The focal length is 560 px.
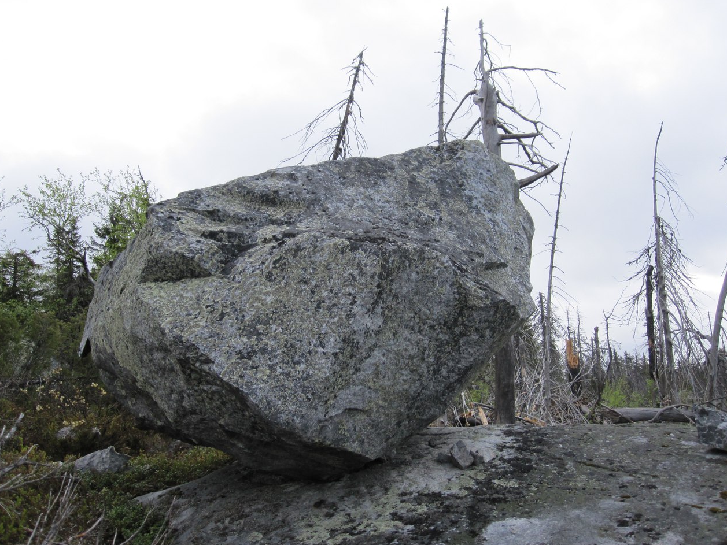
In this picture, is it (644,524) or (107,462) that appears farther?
(107,462)

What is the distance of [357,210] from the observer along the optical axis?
200 inches

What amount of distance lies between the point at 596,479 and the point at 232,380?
2950 millimetres

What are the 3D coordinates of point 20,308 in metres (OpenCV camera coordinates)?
(-12.04, 1.26, 19.68)

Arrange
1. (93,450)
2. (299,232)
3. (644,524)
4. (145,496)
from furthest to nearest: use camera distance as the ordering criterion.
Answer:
(93,450), (145,496), (299,232), (644,524)

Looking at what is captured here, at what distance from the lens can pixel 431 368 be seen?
4603 millimetres

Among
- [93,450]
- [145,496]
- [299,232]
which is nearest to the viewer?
[299,232]

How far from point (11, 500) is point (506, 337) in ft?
14.7

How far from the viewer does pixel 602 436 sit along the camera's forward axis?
529cm

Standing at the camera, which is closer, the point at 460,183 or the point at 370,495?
the point at 370,495

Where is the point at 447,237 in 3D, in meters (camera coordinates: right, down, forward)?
(0.77, -0.33, 5.16)

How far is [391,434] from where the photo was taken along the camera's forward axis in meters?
4.60

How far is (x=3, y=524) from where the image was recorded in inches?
169

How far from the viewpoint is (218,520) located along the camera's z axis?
4590 millimetres

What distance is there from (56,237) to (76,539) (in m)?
22.5

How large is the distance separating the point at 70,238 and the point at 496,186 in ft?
75.2

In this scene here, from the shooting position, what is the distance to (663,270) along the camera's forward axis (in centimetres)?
918

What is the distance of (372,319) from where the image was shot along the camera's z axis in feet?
13.8

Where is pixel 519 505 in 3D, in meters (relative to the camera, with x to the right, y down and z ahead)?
(1.16, 1.73, 4.17)

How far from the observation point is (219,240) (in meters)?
4.59

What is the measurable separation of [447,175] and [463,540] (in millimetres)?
3362

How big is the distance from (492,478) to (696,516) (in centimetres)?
146

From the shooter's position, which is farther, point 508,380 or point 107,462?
point 508,380
